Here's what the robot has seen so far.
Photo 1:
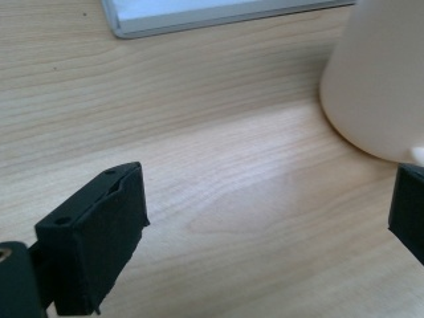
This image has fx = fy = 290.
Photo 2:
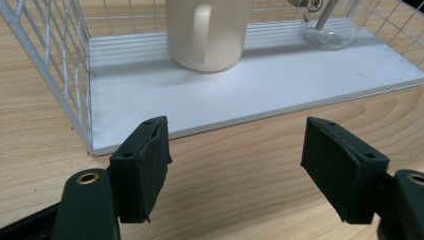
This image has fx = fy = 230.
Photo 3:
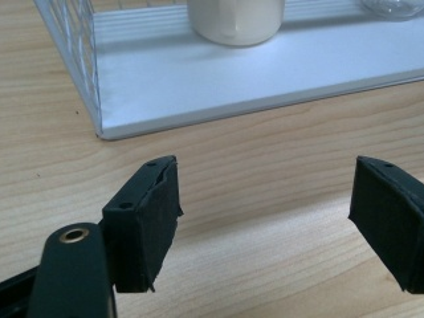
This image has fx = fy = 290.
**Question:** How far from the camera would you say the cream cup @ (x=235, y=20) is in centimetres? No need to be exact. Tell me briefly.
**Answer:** The depth is 22cm.

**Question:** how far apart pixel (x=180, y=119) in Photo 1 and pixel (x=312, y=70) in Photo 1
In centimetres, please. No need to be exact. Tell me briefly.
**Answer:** Looks like 10cm.

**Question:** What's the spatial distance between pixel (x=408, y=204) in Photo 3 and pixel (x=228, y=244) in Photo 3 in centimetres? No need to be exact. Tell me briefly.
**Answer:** I get 11cm.

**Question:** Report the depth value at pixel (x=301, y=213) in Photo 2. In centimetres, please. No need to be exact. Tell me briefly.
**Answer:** About 17cm.

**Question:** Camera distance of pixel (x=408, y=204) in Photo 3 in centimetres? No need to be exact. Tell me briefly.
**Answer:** Close to 7cm.

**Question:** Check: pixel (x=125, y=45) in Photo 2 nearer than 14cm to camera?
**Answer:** No.

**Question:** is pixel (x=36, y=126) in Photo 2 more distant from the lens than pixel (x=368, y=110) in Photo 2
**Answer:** No.

